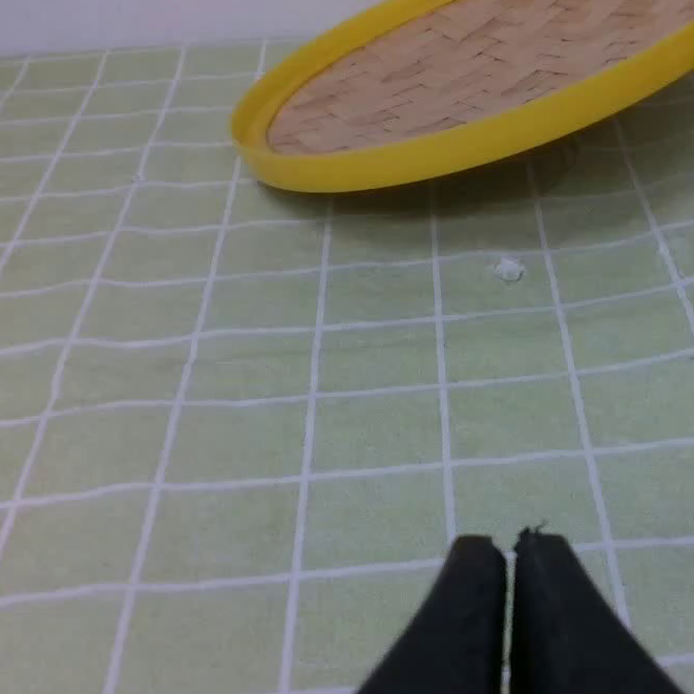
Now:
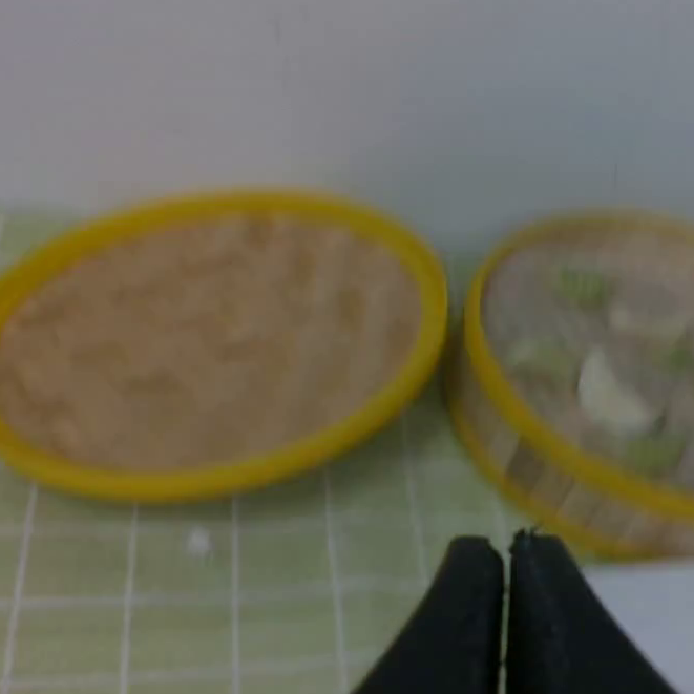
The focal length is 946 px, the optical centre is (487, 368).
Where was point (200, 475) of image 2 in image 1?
[502, 129]
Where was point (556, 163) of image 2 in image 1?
out of view
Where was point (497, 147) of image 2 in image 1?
out of view
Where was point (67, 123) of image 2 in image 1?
out of view
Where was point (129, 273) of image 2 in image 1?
[396, 61]
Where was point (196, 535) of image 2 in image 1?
[506, 260]
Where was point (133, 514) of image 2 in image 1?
[432, 247]
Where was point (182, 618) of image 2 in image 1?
[501, 328]
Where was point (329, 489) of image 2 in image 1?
[649, 208]
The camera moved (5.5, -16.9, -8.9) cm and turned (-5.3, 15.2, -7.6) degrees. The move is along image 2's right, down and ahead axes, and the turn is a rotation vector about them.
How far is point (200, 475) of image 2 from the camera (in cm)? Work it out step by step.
In image 1: (502, 129)
Lens distortion: small
Corrected for the turn = (502, 129) rotated by (5.3, -15.2, 7.6) degrees = (283, 12)
Disparity in y = 12 - 475 = -463 px
Pixels from centre = 12 - 368 = -356 px
Depth = (focal length · move down - pixels from centre · move ahead) / disparity = (946 · (-16.9) - (-356) · (-8.9)) / (-463) = (-15987.4 - 3168.4) / (-463) = -19155.8 / (-463) = 41.4 cm
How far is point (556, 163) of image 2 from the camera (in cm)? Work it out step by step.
In image 1: out of view, so can't triangulate
Depth ≈ 62.4 cm
